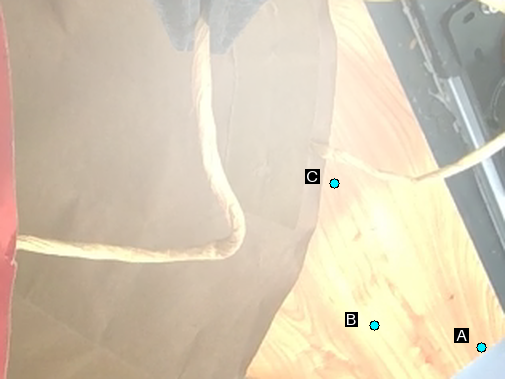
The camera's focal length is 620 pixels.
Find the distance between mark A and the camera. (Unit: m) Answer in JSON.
{"estimate_m": 0.659}
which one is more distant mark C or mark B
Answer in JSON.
{"estimate": "mark B"}
